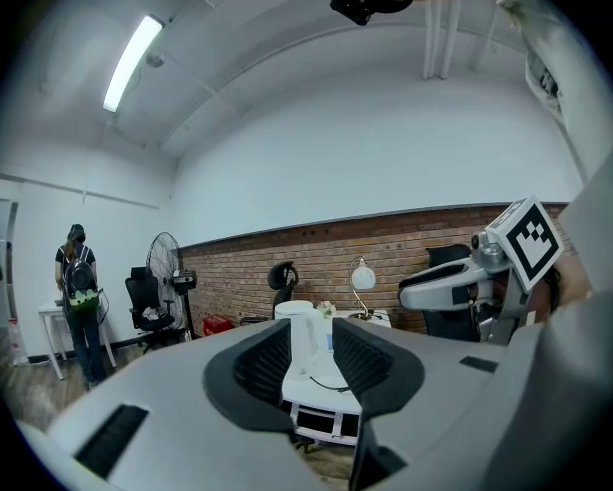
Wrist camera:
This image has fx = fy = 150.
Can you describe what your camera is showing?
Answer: A wide-angle view of a room with white upper walls and a brick lower section, where a person wearing a backpack stands at the left near a large fan and office chairs, and a white table with a lamp is ahead.
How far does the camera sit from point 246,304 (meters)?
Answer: I'd estimate 1.39 metres.
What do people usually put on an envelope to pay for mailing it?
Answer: A postage stamp.
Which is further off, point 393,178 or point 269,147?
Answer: Point 269,147 is deeper.
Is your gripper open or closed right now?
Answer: It's open.
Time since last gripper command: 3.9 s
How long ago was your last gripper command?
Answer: 3.9 seconds ago.
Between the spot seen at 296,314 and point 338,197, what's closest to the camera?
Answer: The spot seen at 296,314 is closer to the camera.
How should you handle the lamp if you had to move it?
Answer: Hold it by its base and lift it gently, minding any cord.
